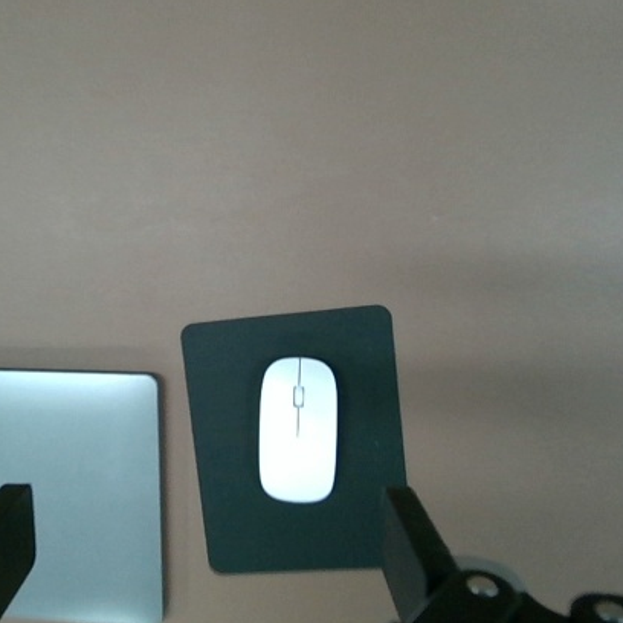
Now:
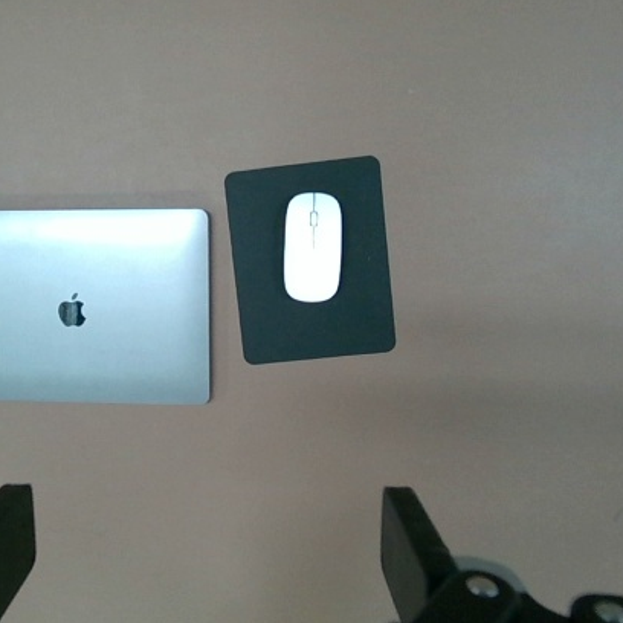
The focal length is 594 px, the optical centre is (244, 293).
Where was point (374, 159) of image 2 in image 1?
[383, 310]
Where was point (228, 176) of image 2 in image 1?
[186, 328]
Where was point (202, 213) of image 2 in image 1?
[150, 380]
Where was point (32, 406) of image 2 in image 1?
out of view
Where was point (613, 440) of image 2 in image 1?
out of view
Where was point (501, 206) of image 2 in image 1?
[562, 377]
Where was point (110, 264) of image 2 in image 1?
[32, 443]
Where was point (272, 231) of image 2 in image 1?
[244, 404]
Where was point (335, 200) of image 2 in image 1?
[328, 369]
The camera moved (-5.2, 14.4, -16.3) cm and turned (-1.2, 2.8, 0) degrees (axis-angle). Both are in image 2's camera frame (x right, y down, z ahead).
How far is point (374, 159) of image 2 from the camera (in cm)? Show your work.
Match in image 1: (383, 310)
Lens distortion: small
Without the rotation = (383, 310) rotated by (1.2, -2.8, 0) degrees = (353, 297)
Parallax in y = 297 − 159 = 138 px
Pixels from centre = 297 − 293 = 4 px
Depth = (focal length × move down − pixels from centre × move ahead) / parallax = (594 × 14.4 − 4 × (-16.3)) / 138 = (8553.6 − (-65.2)) / 138 = 8618.8 / 138 = 62.5 cm
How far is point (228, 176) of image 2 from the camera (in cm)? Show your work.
Match in image 1: (186, 328)
Lens distortion: small
Without the rotation = (186, 328) rotated by (1.2, -2.8, 0) degrees = (157, 316)
Parallax in y = 316 − 176 = 140 px
Pixels from centre = 316 − 293 = 23 px
Depth = (focal length × move down − pixels from centre × move ahead) / parallax = (594 × 14.4 − 23 × (-16.3)) / 140 = (8553.6 − (-374.9)) / 140 = 8928.5 / 140 = 63.8 cm
